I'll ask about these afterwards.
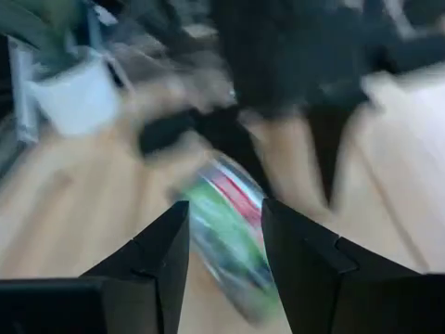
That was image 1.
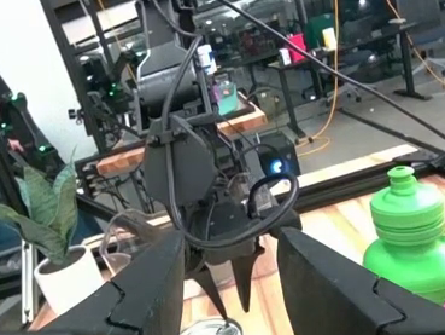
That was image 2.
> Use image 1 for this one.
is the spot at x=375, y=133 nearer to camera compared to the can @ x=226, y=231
no
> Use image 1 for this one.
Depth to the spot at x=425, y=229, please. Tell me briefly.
Looks like 20.2 cm.
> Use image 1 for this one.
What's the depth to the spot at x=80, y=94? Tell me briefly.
It's 33.5 cm away.
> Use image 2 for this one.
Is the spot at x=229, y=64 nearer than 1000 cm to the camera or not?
yes
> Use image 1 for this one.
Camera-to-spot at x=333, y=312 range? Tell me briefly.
The depth is 6.3 cm.
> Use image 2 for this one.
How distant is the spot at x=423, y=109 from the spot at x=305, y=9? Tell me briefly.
Around 156.9 cm, point to point.
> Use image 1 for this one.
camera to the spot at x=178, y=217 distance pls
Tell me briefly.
8.8 cm, roughly.
